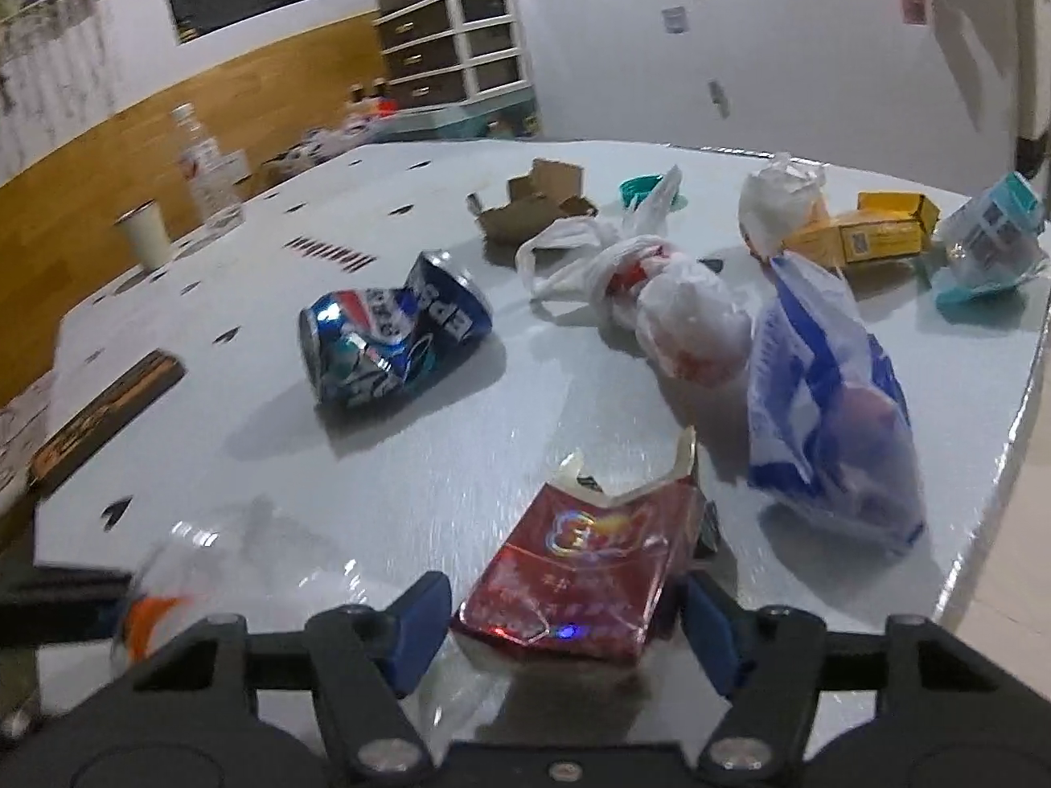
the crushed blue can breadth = 0.100 m
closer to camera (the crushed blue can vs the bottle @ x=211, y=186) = The crushed blue can
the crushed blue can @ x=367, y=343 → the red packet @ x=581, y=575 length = 0.204 m
